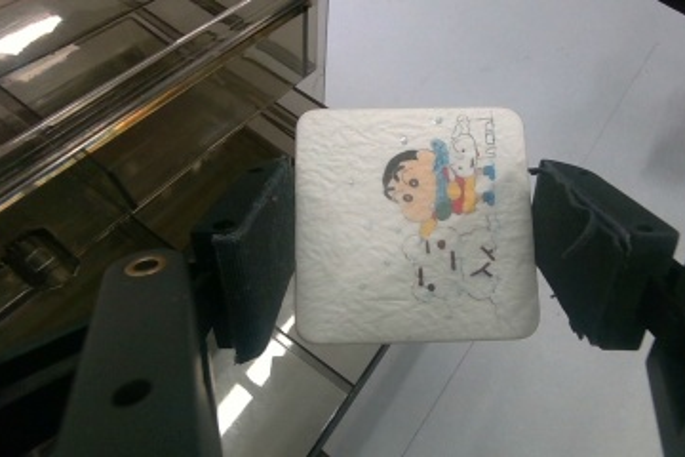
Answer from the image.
Prompt: Can the hand, opened 150 millimetres, get around the white card?
Response: yes

Prompt: Estimate the distance from the camera to the white card.
Response: 108 millimetres

